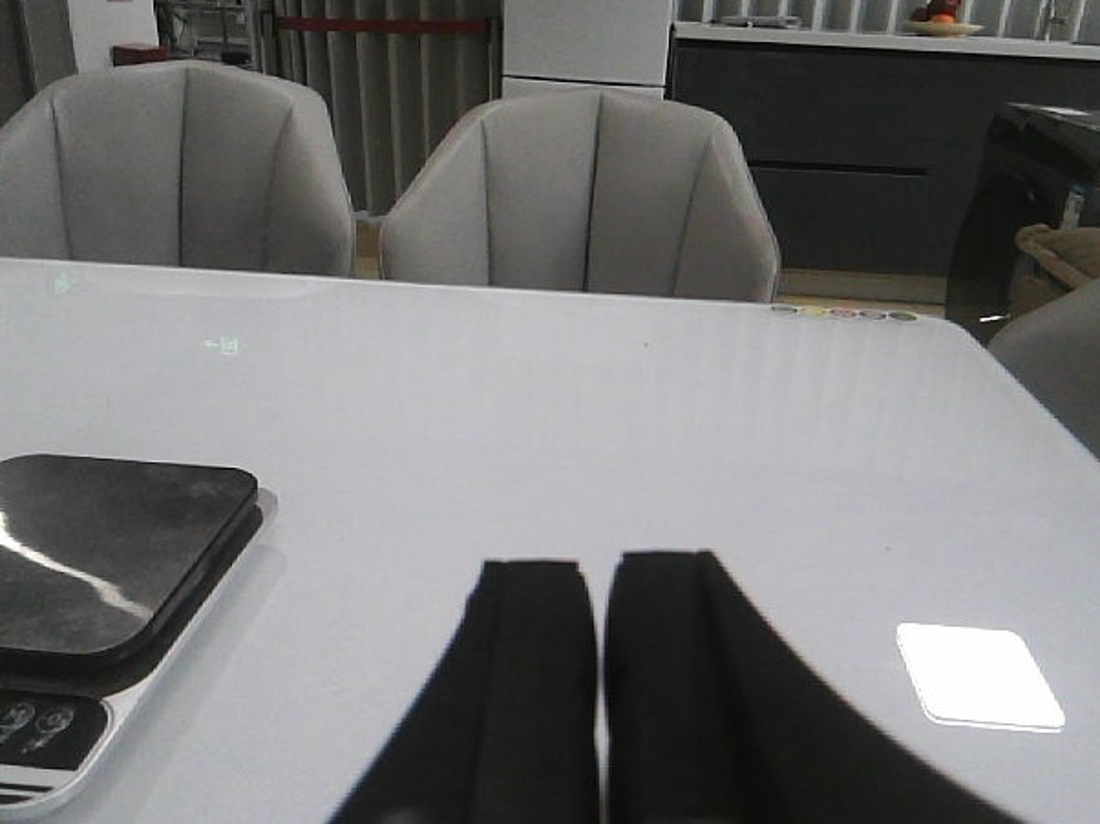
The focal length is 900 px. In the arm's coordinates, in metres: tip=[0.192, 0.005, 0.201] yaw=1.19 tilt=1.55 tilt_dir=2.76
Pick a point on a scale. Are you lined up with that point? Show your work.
Scale: pixel (116, 547)
Going straight down, the gripper lands at: (602, 622)
Gap right in the picture ≈ -0.202 m
Gap up in the picture ≈ 0.239 m
Picture right, in the arm's axes = (cos(yaw), sin(yaw)) = (cos(1.19), sin(1.19)) = (0.372, 0.928)
Picture up, in the arm's axes = (-sin(yaw), cos(yaw)) = (-0.928, 0.372)
Move = gap right * picture right + gap up * picture up = -0.202 * (0.372, 0.928) + 0.239 * (-0.928, 0.372) = (-0.297, -0.099) m
Goal = tip + move = (0.192, 0.005) + (-0.297, -0.099) = (-0.105, -0.094) m
Distance to move = sqrt((-0.297)^2 + (-0.099)^2) = 0.313 m
Lined up (within 0.02 m)? 0.313 >= 0.02, so no
